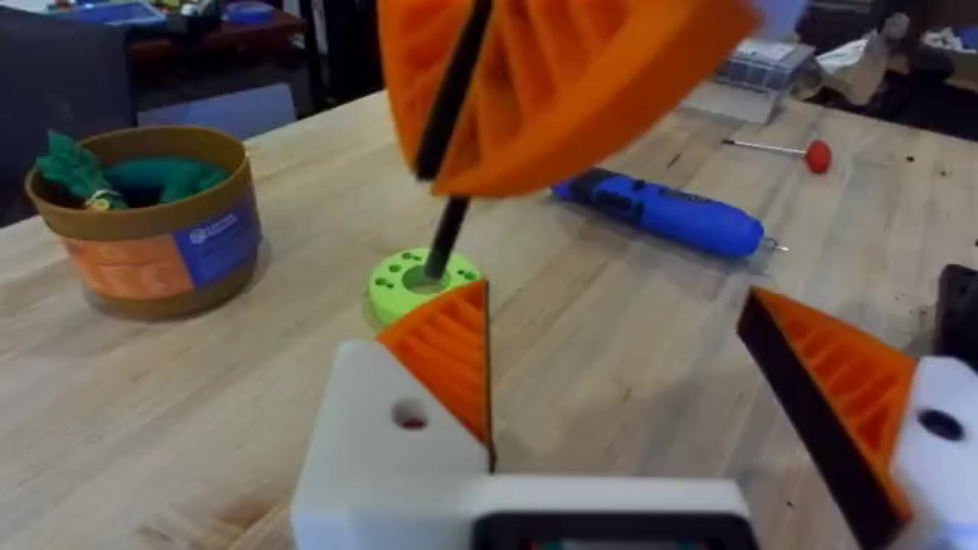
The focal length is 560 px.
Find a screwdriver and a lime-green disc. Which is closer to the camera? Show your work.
Screwdriver: pixel (700, 222), depth ≈ 49.1 cm
Lime-green disc: pixel (402, 289), depth ≈ 41.9 cm
Compare the depths: 41.9 < 49.1
Answer: lime-green disc
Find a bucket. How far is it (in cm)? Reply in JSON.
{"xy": [164, 257], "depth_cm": 37.1}
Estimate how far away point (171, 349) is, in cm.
38.9
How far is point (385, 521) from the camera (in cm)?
12.6
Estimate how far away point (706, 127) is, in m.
0.751
